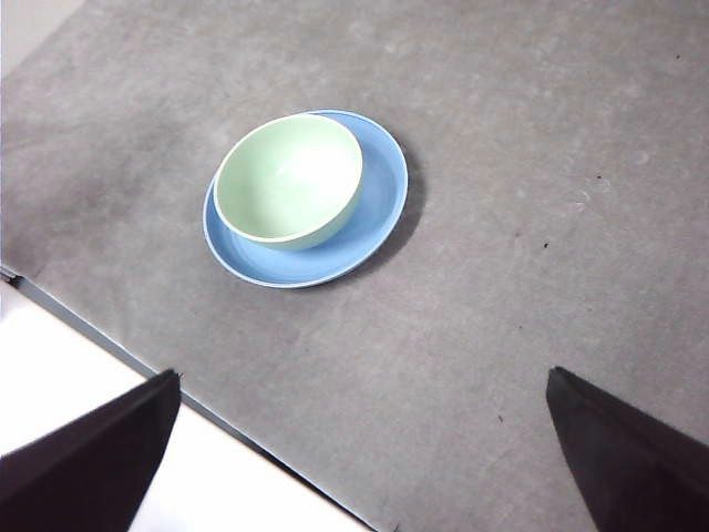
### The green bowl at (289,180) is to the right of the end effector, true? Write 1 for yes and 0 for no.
0

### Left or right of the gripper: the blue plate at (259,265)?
left

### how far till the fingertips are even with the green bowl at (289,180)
38.2 centimetres

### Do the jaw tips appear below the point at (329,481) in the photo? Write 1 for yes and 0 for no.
0

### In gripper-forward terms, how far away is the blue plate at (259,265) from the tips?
32.5 centimetres

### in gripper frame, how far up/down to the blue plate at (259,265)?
down by 9.5 centimetres

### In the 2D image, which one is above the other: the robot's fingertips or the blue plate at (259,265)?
the blue plate at (259,265)

